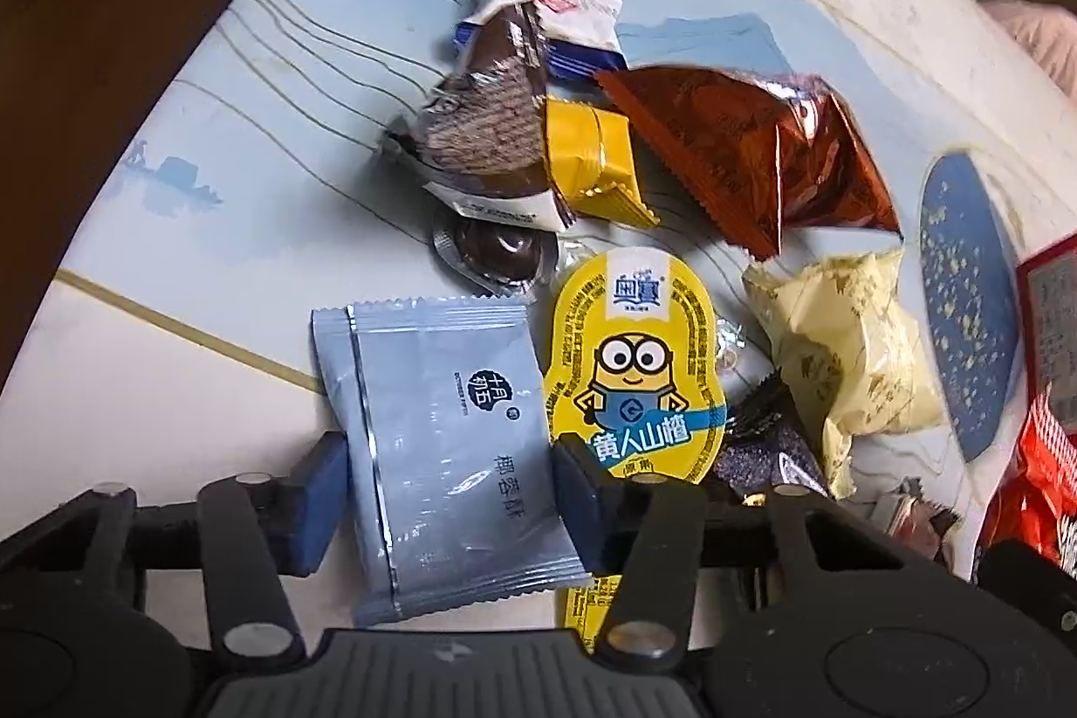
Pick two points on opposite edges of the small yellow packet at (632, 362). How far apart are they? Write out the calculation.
True size ≈ 4.6 cm
Edges: (551, 357), (714, 367)
Apparent size = √((714 − 551)² + (367 − 357)²) = 163 px
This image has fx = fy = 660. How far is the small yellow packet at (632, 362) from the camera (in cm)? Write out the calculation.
Depth = focal length × true size / apparent size = 660 × 4.6 / 163 = 18.6 cm
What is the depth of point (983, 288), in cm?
26.0
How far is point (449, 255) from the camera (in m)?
0.19
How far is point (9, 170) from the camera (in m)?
0.89
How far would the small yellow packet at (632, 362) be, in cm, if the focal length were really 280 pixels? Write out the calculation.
Depth = focal length × true size / apparent size = 280 × 4.6 / 163 = 7.9 cm
